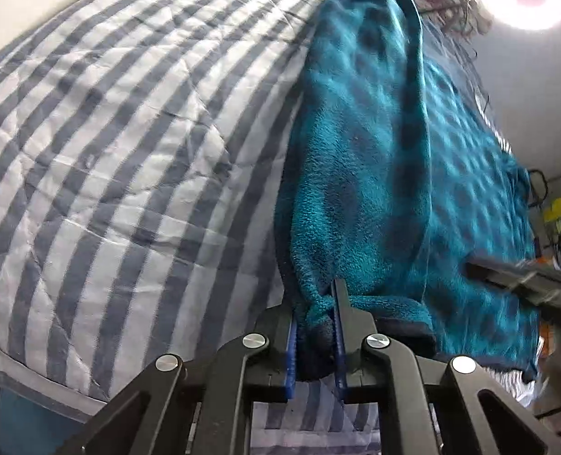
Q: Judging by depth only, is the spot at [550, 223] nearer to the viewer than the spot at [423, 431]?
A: No
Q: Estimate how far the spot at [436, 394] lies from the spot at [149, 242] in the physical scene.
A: 14.0 cm
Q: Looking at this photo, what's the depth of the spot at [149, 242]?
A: 13.4 cm
